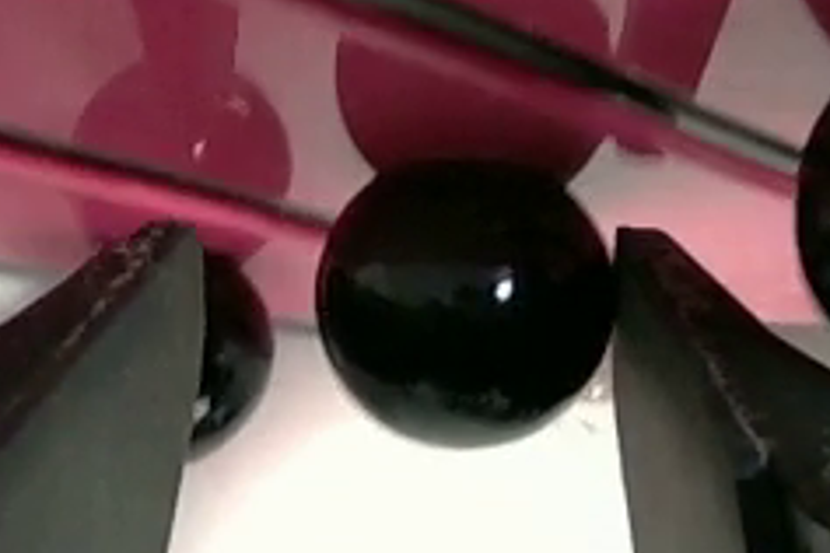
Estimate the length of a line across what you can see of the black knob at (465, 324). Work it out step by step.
Real size ~ 2.8 cm
Edge pixels: (465, 162), (465, 442)
Size in pixels = 442 - 162 = 280 px
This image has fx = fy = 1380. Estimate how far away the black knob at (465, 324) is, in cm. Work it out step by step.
Depth = focal length * real size / size in pixels = 1380 * 2.8 / 280 = 13.8 cm
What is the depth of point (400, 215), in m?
0.134
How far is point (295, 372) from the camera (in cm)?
24.0
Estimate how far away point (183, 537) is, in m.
0.219
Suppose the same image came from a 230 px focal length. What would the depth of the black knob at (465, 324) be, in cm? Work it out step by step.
Depth = focal length * real size / size in pixels = 230 * 2.8 / 280 = 2.3 cm
